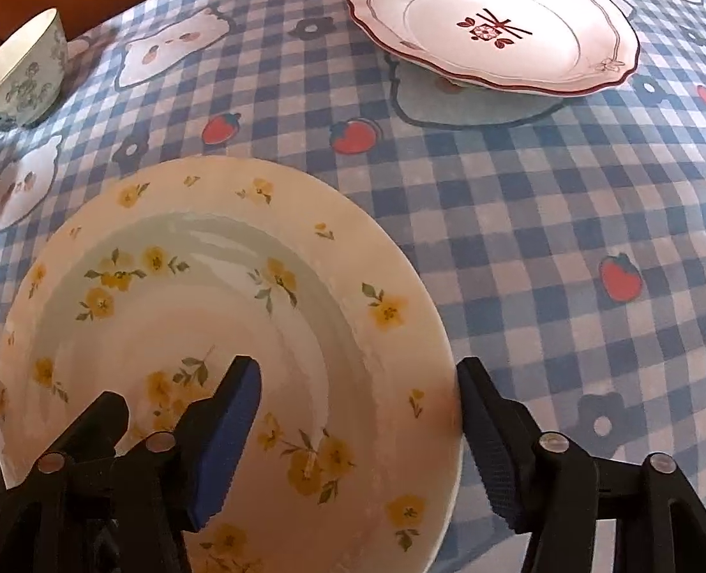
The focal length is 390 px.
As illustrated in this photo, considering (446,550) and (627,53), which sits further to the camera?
(627,53)

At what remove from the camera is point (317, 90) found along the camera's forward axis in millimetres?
200

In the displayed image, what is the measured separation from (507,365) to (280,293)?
8.9cm

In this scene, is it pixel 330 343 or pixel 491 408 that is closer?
pixel 491 408

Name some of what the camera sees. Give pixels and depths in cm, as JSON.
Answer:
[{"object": "red-trimmed white plate", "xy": [493, 18], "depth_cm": 19.9}]

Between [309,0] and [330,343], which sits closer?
[330,343]

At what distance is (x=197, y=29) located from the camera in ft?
0.801

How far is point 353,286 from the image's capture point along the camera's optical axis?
0.395 ft

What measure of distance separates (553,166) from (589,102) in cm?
6.2

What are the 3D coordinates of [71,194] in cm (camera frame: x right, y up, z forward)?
(-18.3, 5.7, 20.3)

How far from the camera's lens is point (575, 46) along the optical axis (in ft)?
0.597

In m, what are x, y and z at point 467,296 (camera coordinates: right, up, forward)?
(0.046, -0.004, 0.152)

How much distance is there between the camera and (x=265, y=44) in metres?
0.223

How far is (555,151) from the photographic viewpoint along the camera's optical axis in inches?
6.67

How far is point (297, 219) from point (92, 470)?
3.90 inches

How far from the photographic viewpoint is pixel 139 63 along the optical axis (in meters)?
0.241

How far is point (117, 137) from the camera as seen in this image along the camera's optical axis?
21.3 cm

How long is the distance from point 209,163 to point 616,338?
182 millimetres
